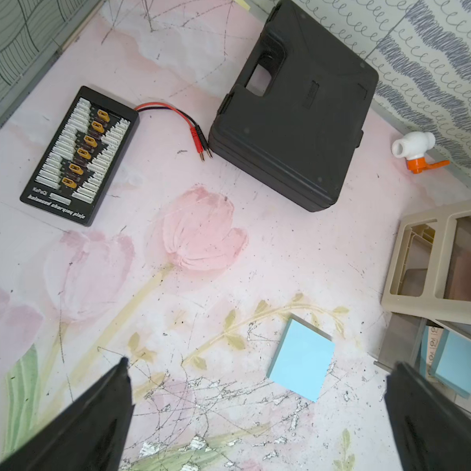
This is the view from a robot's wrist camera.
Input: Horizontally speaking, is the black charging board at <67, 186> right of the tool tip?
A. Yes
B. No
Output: B
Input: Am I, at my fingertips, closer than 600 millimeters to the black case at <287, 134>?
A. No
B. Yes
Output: B
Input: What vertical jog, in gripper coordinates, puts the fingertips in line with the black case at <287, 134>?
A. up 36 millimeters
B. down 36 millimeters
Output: A
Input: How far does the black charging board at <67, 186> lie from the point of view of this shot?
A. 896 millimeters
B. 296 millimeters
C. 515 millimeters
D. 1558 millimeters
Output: B
